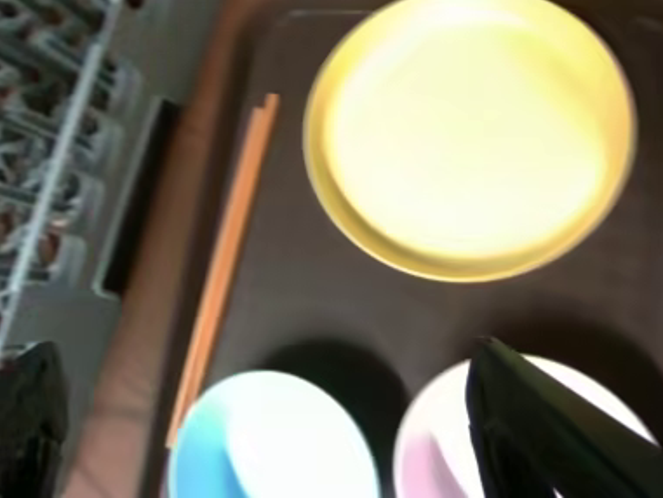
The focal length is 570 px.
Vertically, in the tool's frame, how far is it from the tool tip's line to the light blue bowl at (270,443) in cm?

22.6 centimeters down.

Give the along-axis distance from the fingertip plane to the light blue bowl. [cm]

18.2 centimeters.

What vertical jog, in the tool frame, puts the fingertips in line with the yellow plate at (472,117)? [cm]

4.0 centimeters down.

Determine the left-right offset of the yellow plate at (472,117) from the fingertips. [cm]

13.5 centimeters right.

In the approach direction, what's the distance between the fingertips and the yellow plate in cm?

27.0 centimeters.

